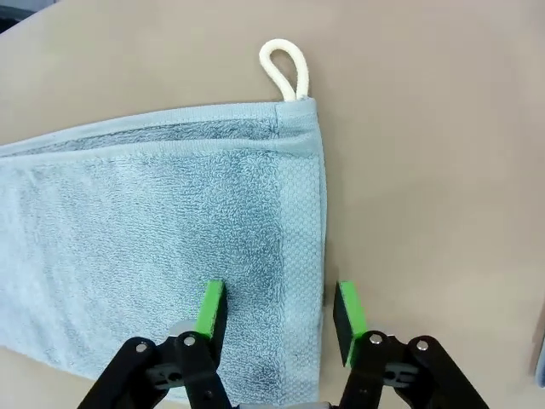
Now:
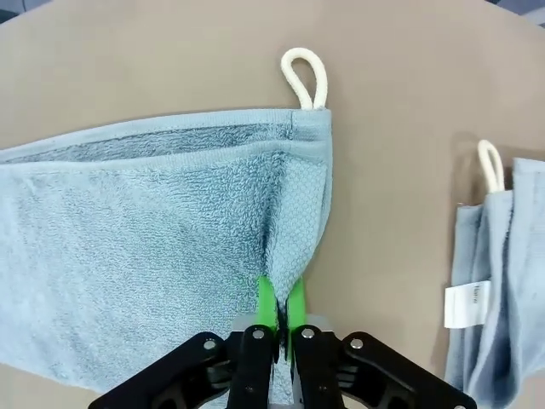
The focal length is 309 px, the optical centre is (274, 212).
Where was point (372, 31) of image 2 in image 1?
[501, 34]
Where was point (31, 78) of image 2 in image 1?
[141, 44]
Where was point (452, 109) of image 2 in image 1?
out of view
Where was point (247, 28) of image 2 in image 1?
[403, 17]
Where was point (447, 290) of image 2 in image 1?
out of view
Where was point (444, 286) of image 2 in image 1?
out of view
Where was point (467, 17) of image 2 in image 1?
out of view
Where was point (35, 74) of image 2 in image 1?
[147, 40]
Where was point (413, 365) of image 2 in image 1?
on the gripper
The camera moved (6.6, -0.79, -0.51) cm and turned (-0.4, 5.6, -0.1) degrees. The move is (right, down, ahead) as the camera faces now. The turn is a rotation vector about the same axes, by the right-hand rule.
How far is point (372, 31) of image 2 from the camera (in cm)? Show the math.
Same point in image 1: (501, 34)
Lens distortion: too large to triangulate
Estimated depth ≈ 13.4 cm
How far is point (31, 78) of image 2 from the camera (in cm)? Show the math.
Same point in image 1: (141, 44)
Lens distortion: too large to triangulate
Estimated depth ≈ 13.3 cm
